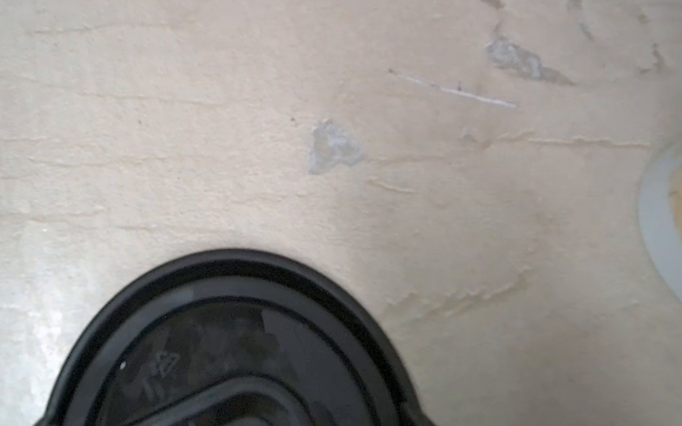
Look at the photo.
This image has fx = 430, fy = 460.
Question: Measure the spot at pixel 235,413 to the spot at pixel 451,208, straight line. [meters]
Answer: 0.082 meters

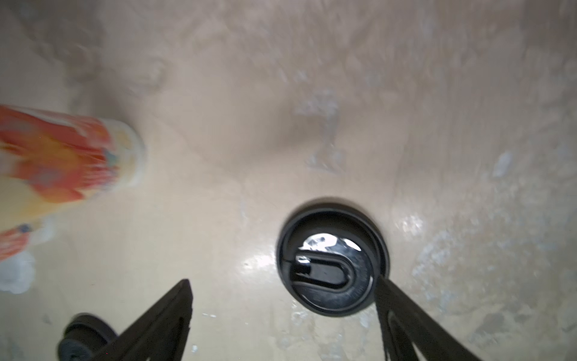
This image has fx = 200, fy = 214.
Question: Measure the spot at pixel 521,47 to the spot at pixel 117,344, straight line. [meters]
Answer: 0.235 meters

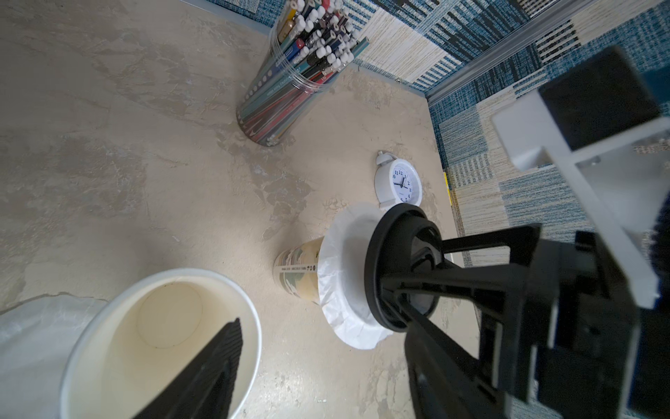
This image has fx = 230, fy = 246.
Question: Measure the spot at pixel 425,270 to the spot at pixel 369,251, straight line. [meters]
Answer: 0.045 meters

